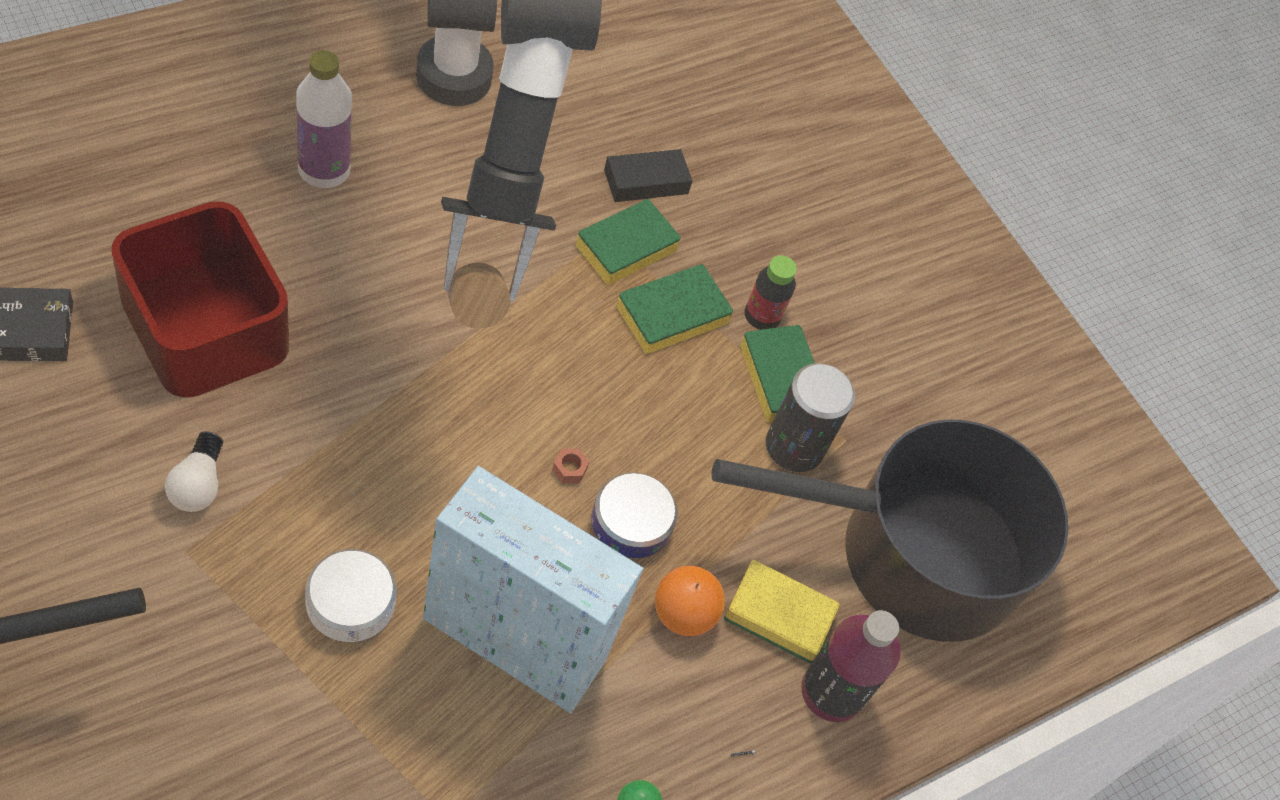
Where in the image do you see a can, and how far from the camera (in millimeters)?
(350, 595), 1458 millimeters

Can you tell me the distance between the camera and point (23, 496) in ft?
4.892

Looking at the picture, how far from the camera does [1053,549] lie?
61.26 inches

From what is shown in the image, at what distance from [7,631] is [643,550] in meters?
0.593

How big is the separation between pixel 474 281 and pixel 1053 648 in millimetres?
722

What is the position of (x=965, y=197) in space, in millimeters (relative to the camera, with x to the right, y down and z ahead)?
(401, -250, 1905)

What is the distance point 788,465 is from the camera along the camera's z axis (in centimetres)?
164.2

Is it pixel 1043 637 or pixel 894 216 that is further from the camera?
pixel 894 216

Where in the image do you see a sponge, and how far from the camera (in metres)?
(627,241), 1.744 metres

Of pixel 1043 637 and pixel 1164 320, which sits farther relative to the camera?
pixel 1164 320

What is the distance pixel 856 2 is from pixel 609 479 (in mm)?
1791

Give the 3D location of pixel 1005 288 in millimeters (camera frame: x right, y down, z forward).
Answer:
(435, -133, 1840)

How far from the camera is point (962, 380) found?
1.758 m

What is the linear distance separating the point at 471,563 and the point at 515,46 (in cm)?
44.1

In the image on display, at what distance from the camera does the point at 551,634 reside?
1363mm

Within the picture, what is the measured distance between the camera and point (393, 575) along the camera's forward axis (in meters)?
1.480

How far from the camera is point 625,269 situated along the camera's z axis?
1.735 m

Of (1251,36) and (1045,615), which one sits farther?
(1251,36)

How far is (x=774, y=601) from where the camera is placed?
1.541 m
